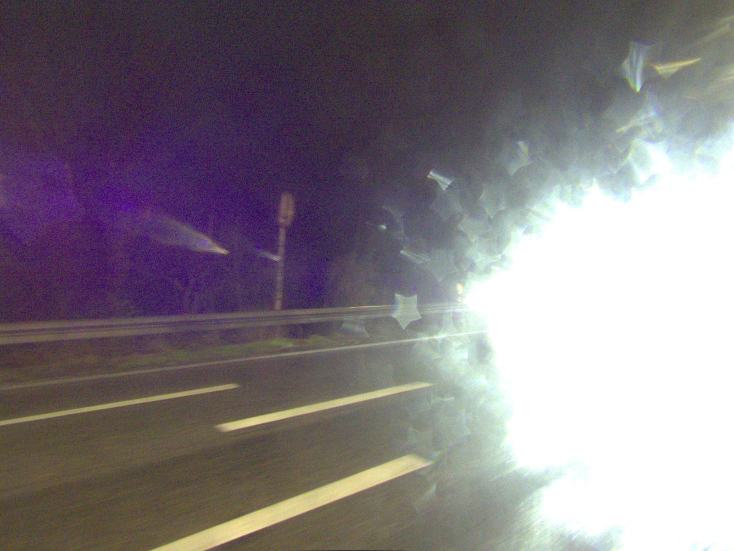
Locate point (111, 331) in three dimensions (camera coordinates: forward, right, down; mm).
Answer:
(7289, -4149, 876)

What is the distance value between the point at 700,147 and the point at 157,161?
1708 inches

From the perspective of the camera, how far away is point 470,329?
41.7 ft

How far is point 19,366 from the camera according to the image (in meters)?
7.14

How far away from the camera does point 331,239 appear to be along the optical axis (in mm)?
20994

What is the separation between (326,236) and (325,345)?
38.8 ft

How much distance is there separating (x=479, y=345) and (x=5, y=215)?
44.3 feet

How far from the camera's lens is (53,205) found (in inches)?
566

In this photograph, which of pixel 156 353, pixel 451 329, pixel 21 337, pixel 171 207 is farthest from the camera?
pixel 171 207

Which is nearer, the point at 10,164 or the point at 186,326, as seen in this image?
the point at 186,326

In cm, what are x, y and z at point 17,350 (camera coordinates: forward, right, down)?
(784, -614, 126)

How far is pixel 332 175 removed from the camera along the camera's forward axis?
20.7m

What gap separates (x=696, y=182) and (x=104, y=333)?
1489 inches

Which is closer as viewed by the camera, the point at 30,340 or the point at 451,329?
the point at 30,340

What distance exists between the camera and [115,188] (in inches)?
673

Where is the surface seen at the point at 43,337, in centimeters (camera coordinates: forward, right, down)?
(667, -483, 89)

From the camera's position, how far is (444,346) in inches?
390

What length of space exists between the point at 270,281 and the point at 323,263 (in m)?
4.18

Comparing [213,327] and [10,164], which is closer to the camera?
[213,327]

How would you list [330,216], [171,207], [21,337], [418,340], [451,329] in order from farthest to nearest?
1. [330,216]
2. [171,207]
3. [451,329]
4. [418,340]
5. [21,337]

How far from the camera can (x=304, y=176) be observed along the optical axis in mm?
21056

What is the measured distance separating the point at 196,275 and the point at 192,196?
248 cm

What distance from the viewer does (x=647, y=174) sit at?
3484cm
